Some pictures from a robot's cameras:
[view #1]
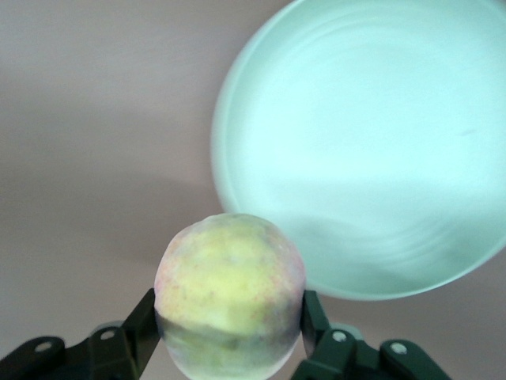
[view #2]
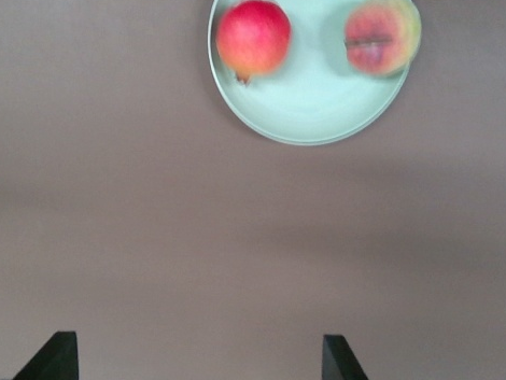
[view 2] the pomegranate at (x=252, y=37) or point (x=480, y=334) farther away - point (x=480, y=334)
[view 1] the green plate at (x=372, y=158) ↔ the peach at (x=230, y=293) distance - 16.9cm
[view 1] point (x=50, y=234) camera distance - 28.9cm
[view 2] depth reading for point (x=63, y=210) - 53.3cm
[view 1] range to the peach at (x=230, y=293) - 11.8cm
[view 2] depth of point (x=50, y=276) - 56.0cm
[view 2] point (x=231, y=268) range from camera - 55.7cm
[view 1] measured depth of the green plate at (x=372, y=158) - 23.7cm
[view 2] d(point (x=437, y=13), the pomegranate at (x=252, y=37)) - 22.1cm
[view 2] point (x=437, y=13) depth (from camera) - 47.4cm
